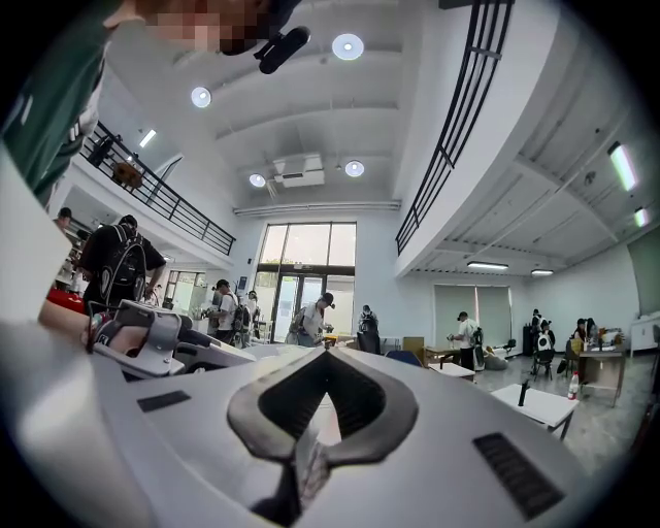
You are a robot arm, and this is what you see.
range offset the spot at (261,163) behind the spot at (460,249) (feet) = 6.9
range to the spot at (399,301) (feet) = 12.8
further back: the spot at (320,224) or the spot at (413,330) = spot at (320,224)
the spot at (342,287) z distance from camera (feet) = 15.1
